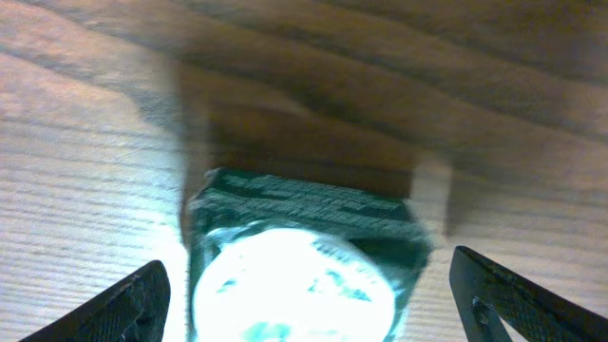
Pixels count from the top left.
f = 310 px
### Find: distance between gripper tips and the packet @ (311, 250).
It measures 2.3 centimeters.

